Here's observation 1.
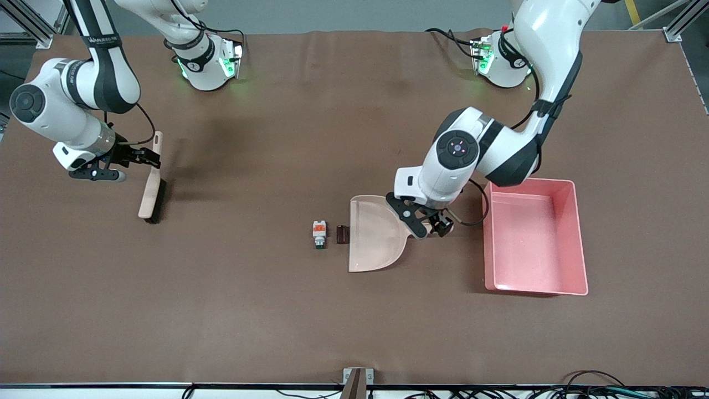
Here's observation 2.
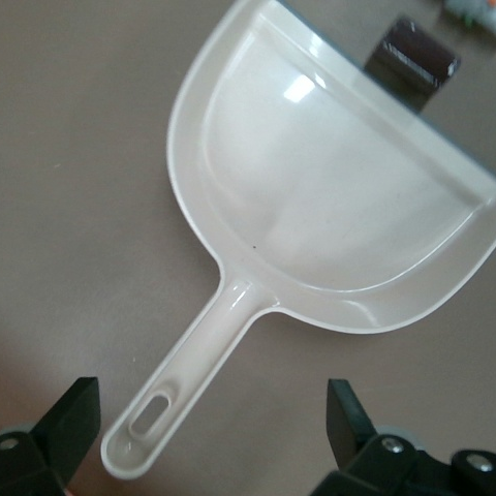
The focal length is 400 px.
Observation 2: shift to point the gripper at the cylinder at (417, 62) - 127mm right / 176mm up
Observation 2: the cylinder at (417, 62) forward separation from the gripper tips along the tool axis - 108mm
